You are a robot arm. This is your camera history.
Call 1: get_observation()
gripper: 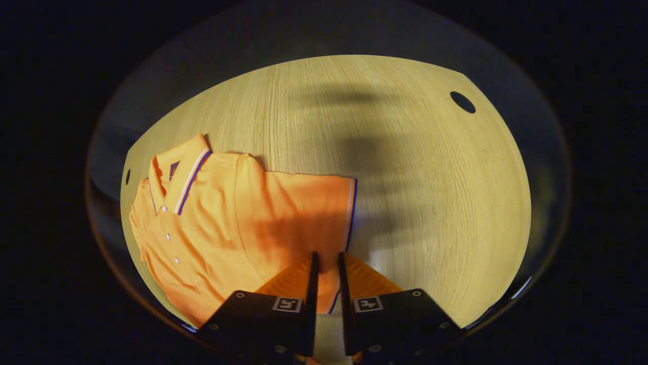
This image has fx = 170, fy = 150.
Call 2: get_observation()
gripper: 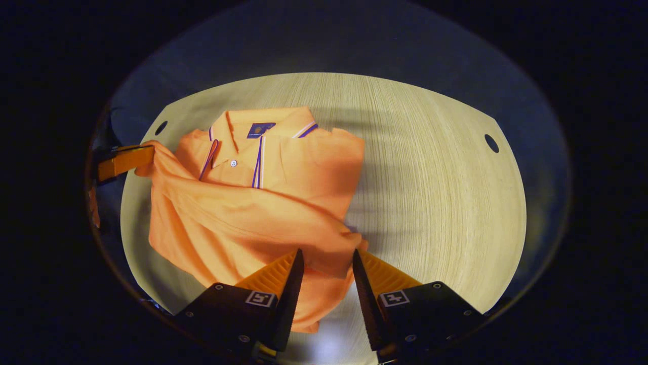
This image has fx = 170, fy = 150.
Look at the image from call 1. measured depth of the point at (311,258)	124 mm
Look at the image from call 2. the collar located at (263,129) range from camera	205 mm
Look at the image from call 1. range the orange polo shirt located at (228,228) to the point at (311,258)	91 mm
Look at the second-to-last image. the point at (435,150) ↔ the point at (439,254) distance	128 mm
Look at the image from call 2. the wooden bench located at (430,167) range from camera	187 mm
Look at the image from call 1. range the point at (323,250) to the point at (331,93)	201 mm
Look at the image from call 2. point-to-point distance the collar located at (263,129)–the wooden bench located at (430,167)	239 mm
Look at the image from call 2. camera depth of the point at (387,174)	183 mm
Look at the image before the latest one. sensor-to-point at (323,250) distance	134 mm
